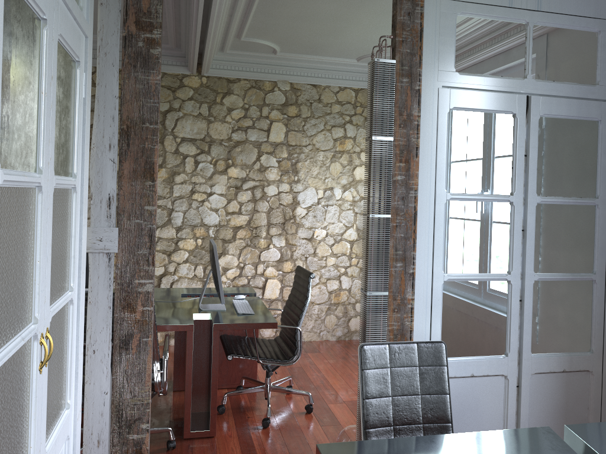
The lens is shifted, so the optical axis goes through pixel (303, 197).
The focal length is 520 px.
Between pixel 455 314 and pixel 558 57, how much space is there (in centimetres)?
200

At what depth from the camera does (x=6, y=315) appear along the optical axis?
4.22 ft

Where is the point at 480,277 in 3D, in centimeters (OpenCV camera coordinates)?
(96, 43, 283)

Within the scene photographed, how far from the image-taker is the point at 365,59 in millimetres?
5399

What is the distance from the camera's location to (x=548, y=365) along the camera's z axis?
293 centimetres

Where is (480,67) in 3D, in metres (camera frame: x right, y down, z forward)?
(1.53, -1.13, 4.53)

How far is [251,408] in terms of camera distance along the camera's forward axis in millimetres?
3842

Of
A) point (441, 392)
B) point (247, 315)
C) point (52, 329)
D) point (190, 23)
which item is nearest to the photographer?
point (52, 329)

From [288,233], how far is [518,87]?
3.20 metres

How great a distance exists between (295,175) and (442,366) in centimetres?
343

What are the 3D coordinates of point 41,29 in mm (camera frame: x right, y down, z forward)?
(-757, -489, 1519)

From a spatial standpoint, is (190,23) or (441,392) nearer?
(441,392)

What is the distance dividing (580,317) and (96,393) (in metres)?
2.62

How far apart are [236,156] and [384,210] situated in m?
3.03

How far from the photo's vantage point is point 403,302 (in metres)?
2.72

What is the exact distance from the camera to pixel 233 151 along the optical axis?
5466 mm

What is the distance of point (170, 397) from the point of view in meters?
4.00

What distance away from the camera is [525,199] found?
9.54ft

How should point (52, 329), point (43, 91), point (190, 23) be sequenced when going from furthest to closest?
point (190, 23) → point (52, 329) → point (43, 91)

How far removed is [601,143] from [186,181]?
3.75m

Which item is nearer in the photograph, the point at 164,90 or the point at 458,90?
the point at 458,90

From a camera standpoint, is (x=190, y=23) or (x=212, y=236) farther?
(x=212, y=236)

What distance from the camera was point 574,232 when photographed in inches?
117
